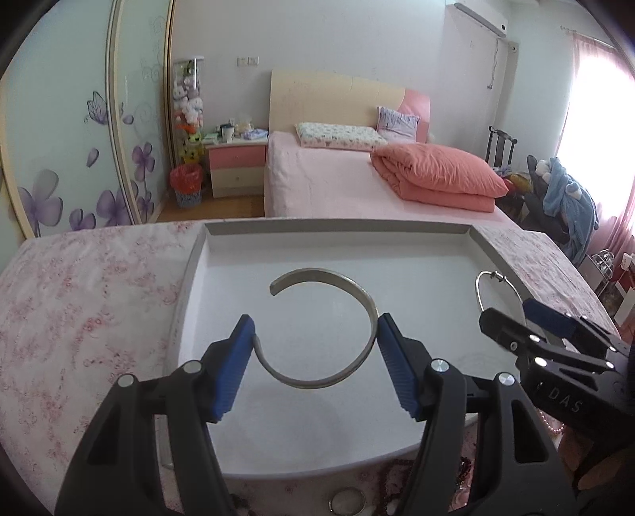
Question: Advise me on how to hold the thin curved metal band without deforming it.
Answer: Grip it lightly; don't squeeze hard.

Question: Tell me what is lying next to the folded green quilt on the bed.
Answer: The folded quilt on the bed is pink, not green, and pillows lie near it.

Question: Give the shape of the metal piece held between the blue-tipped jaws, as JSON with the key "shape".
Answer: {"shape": "open ring, like a letter C"}

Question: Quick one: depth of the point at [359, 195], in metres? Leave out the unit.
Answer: 1.063

